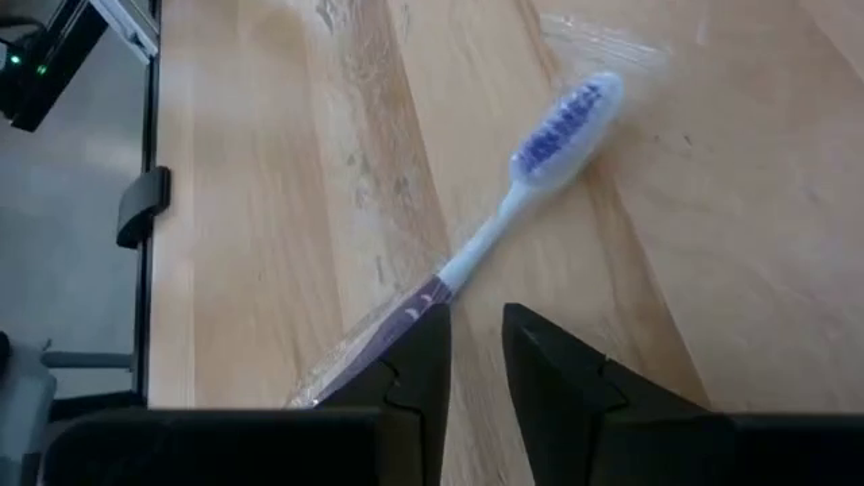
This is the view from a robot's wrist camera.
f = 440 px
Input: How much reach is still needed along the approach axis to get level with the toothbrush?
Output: 13 millimeters
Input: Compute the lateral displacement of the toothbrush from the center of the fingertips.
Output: Right: 18 millimeters
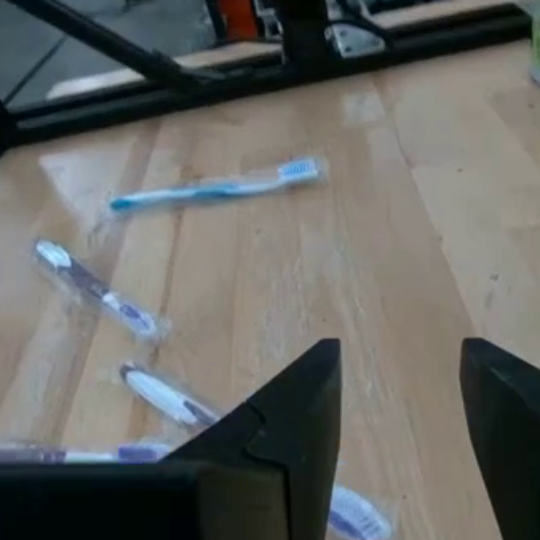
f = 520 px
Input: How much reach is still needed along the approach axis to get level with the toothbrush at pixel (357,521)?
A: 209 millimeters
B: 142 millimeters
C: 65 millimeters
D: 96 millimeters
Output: C
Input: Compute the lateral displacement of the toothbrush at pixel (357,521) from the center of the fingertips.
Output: Left: 8 millimeters
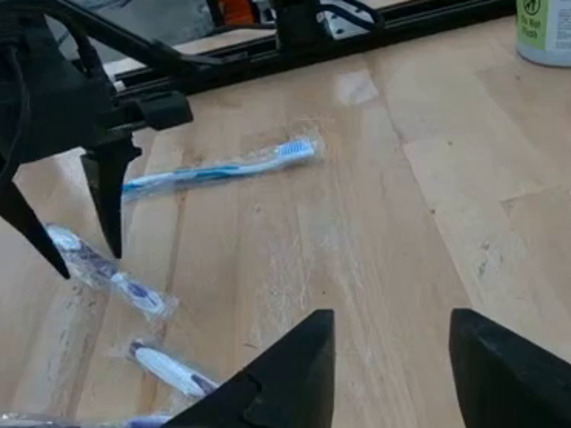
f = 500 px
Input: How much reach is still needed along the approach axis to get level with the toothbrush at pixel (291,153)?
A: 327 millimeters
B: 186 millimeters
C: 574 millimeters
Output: A
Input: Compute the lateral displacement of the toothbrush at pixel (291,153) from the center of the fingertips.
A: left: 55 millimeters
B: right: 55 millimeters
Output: A
